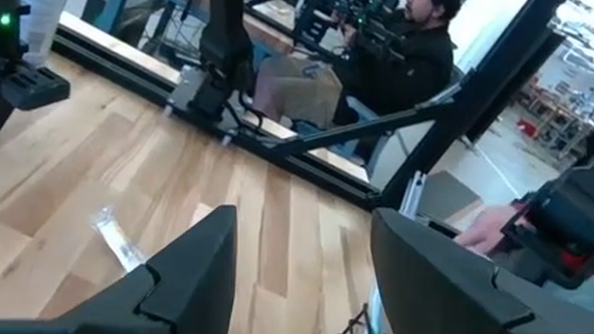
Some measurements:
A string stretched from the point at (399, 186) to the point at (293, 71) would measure 56.9 in.
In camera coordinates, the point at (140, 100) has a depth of 28.6 in.
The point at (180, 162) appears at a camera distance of 25.2 in.
